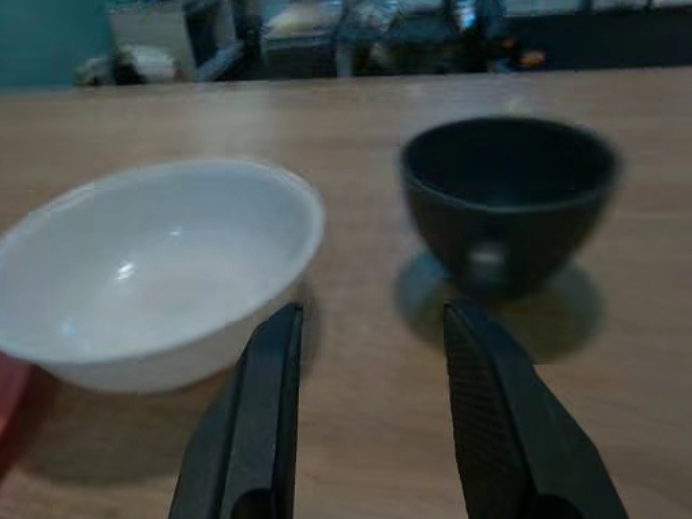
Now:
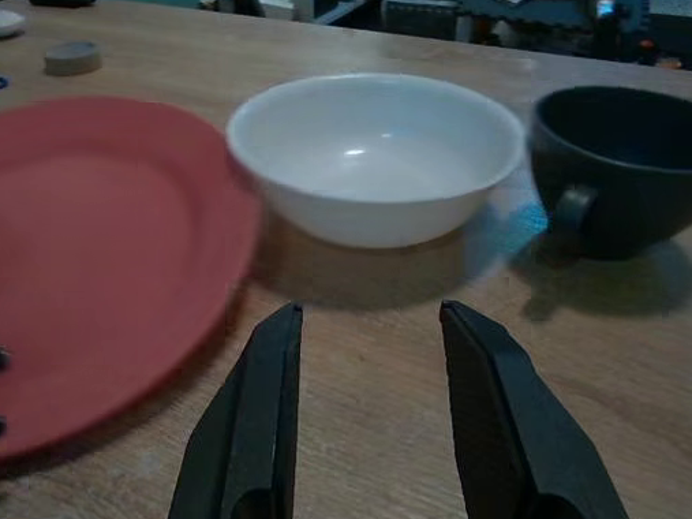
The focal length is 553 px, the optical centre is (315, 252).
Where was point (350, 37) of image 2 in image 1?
[232, 94]
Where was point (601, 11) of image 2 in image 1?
[464, 20]
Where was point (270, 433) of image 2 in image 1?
on the gripper
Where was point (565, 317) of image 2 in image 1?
hidden
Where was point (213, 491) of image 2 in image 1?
on the gripper
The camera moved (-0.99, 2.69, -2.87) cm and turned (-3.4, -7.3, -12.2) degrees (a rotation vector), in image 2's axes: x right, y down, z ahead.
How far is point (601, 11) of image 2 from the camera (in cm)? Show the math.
Same point in image 1: (464, 20)
Lens distortion: small
Corrected for the turn = (464, 20) rotated by (3.4, 7.3, 12.2) degrees = (601, 15)
Disparity in y = 15 − 11 = 4 px, too small to triangulate
Depth by eye ≈ 152.8 cm
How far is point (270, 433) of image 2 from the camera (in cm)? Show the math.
Same point in image 1: it moves with the camera, so can't triangulate
Depth by eye ≈ 7.0 cm
